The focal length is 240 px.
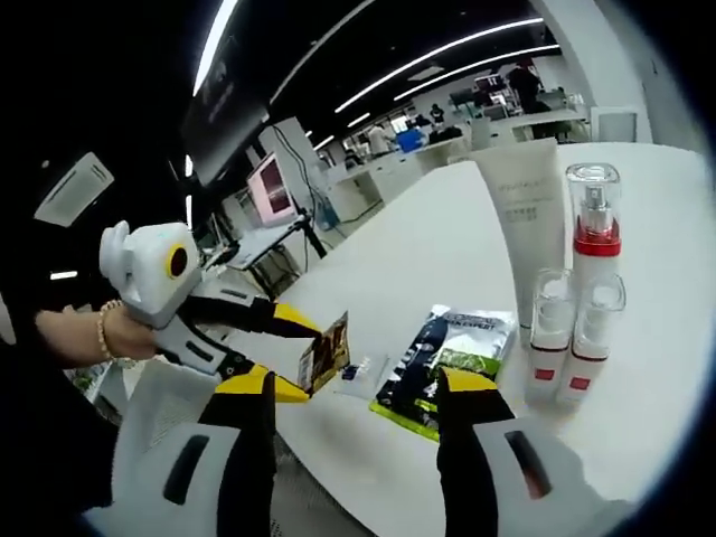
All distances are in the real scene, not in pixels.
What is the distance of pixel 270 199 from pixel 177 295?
735mm

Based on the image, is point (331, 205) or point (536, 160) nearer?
point (536, 160)

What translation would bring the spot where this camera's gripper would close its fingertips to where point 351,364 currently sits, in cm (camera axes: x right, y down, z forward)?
(-1.6, 7.1, 17.0)

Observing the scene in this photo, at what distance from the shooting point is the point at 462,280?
326 mm

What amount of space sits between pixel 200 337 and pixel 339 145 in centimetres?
577.5

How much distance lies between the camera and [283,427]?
0.24 m

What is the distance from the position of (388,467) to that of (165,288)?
0.778 ft

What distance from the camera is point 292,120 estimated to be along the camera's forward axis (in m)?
4.13

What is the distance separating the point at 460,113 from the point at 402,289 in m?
5.47

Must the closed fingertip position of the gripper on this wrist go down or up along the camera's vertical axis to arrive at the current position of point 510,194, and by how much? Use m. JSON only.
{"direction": "up", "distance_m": 0.105}

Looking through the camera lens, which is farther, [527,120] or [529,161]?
[527,120]

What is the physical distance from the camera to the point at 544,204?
0.368 ft

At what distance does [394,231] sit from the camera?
2.057 ft

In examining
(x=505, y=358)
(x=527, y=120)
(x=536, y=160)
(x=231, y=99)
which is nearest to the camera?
(x=536, y=160)

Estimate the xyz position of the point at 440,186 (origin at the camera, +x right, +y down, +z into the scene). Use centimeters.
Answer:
(31.0, -30.3, 78.9)

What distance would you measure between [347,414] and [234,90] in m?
0.82

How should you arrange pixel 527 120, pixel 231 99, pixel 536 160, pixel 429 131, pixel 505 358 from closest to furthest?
1. pixel 536 160
2. pixel 505 358
3. pixel 231 99
4. pixel 527 120
5. pixel 429 131

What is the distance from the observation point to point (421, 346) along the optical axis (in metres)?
0.26

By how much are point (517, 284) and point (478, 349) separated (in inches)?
3.50

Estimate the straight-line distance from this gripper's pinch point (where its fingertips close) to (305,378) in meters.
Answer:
0.07

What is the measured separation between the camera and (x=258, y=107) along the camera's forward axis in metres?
0.49

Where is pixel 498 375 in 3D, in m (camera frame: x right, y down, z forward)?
(0.137, 0.101, 0.180)

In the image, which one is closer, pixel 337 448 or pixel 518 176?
pixel 518 176

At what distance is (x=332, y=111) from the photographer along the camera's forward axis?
4.60 metres

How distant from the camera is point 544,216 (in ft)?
0.38

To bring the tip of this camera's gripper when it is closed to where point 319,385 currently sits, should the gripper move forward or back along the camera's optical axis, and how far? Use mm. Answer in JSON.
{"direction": "forward", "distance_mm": 33}

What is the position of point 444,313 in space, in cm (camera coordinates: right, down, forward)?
(11.5, 5.8, 28.6)
